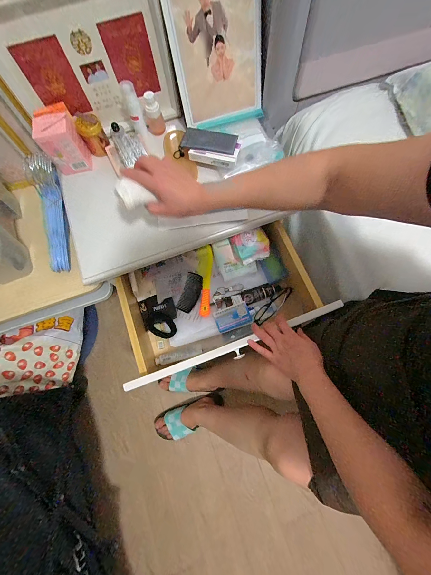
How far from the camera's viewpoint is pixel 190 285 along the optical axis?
594mm

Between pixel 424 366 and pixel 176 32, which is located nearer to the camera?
pixel 424 366

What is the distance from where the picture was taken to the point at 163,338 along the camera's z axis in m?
0.569

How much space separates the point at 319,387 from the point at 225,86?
0.643m

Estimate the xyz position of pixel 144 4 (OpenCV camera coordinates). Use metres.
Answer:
(-0.125, -0.502, 0.404)

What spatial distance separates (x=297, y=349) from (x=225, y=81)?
585 mm

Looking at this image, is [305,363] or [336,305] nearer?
[305,363]

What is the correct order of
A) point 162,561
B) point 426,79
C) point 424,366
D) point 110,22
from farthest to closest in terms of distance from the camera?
1. point 162,561
2. point 426,79
3. point 110,22
4. point 424,366

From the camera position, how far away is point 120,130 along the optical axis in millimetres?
523

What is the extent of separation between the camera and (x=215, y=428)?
65.5 centimetres

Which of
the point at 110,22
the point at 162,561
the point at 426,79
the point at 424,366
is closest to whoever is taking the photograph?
the point at 424,366

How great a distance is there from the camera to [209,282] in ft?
2.019

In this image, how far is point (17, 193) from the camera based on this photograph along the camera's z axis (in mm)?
608

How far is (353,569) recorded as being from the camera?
2.306 ft

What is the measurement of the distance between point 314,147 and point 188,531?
1.172m

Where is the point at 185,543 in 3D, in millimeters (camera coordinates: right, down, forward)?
(-93, 799, 710)

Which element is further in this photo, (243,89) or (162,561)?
(162,561)

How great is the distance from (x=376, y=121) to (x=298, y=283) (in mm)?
416

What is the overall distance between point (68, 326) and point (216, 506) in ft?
2.402

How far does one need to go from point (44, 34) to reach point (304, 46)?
18.72 inches

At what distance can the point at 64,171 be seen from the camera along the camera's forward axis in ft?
1.659

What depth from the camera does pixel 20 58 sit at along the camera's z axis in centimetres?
41.3

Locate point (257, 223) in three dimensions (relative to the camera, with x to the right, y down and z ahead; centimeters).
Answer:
(9.0, -13.8, 49.3)
